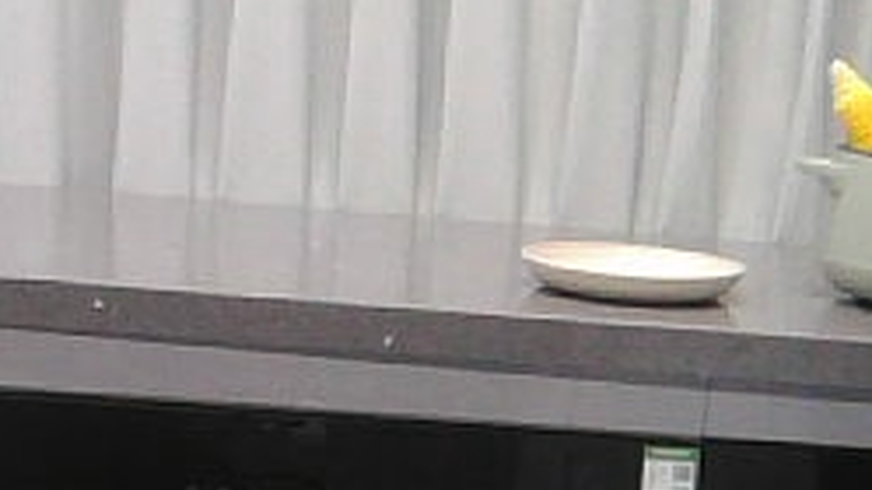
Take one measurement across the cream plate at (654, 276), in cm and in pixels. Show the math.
Actual size ≈ 17.8 cm
Opposite edges: (522, 261), (737, 286)
Size in pixels = √((737 − 522)² + (286 − 261)²) = 216 px
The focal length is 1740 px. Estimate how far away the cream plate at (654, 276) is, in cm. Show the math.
Distance from the camera = focal length × actual size ÷ size in pixels = 1740 × 17.8 ÷ 216 = 143.4 cm
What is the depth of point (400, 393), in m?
1.34
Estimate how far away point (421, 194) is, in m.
1.94
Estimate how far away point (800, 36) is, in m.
1.87
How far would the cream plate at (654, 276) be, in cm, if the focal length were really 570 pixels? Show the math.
Distance from the camera = focal length × actual size ÷ size in pixels = 570 × 17.8 ÷ 216 = 47.0 cm
